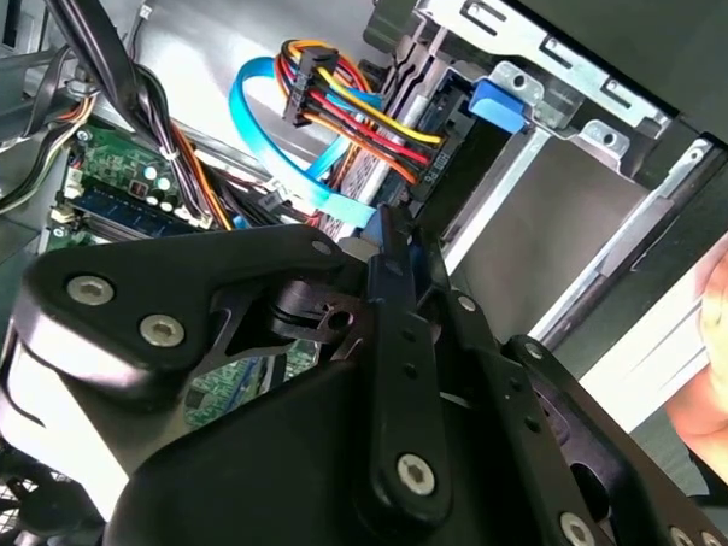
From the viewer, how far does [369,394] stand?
7.5 cm

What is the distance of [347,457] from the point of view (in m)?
0.070

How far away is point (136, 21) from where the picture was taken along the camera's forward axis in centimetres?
26.2

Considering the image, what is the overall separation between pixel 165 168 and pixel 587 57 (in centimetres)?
24.9

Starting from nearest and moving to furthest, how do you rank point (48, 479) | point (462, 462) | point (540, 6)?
point (462, 462) → point (540, 6) → point (48, 479)

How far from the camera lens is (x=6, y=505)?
0.309 meters

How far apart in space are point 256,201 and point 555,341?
170 mm

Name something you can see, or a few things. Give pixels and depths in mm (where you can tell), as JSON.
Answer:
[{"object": "blue flat cable", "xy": [260, 147]}, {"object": "disk", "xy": [458, 156], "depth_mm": 157}]

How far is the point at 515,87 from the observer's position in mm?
141

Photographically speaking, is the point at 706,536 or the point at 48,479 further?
the point at 48,479

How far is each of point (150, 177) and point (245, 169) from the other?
5.8 cm

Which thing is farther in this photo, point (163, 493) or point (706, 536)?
point (706, 536)

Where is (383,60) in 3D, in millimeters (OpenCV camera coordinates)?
(12, -124, 278)

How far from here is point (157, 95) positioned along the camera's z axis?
0.223 m

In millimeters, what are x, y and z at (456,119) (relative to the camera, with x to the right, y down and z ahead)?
(30, -49, 152)

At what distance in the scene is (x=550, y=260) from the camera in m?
0.220

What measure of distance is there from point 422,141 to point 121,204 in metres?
0.224

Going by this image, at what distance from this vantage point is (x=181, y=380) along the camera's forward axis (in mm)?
68
